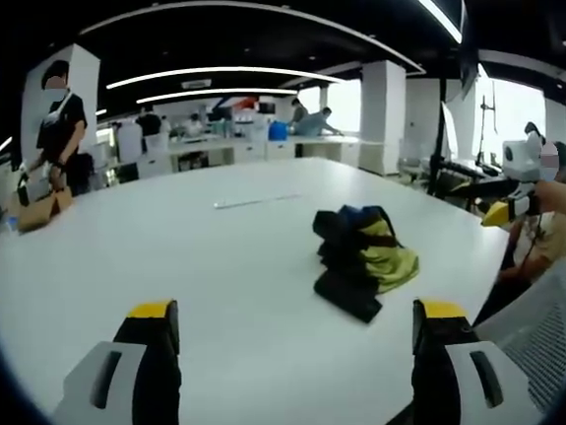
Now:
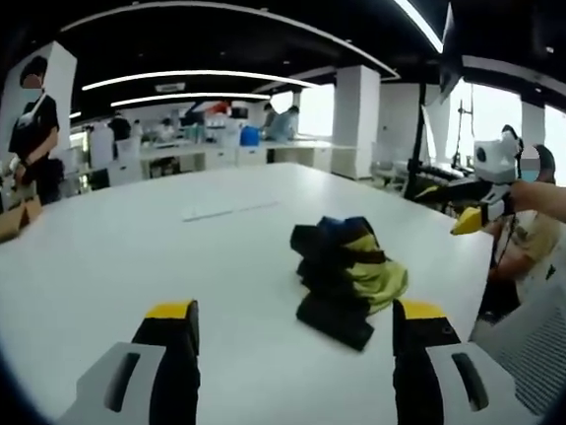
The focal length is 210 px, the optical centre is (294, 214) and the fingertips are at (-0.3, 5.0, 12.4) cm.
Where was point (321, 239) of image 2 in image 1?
[341, 224]
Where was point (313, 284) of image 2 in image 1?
[331, 263]
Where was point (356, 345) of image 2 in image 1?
[365, 318]
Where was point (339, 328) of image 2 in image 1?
[350, 302]
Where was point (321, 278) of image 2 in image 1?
[339, 259]
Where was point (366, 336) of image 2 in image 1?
[374, 311]
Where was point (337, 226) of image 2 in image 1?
[355, 213]
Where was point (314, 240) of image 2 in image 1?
[335, 225]
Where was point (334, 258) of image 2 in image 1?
[351, 242]
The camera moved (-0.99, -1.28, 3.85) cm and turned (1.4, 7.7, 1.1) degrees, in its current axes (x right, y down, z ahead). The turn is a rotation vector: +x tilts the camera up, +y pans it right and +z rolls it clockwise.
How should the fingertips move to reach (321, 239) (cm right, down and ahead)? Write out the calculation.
In image 1: (341, 224)
Lens distortion: too large to triangulate
Depth ≈ 29.0 cm
Right of the camera = (x - centre x) × depth / focal length = (321 - 294) × 29.0 / 210 = 3.7 cm
Down from the camera = (y - centre y) × depth / focal length = (239 - 214) × 29.0 / 210 = 3.5 cm
From the fingertips = (right, down, depth) - fingertips = (3.7, 3.5, 29.0) - (-0.3, 5.0, 12.4) = (4.0, -1.5, 16.6) cm
Is that point where the fingertips would close? no
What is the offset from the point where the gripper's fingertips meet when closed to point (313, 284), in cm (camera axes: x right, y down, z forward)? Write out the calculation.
In image 1: (331, 263)
Lens distortion: too large to triangulate
Depth ≈ 27.4 cm
Right of the camera ≈ 2.6 cm
Down from the camera ≈ 9.6 cm
From the fingertips = (right, down, depth) - fingertips = (2.6, 9.6, 27.4) - (-0.3, 5.0, 12.4) = (2.9, 4.6, 15.0) cm
Is that point where the fingertips would close? no
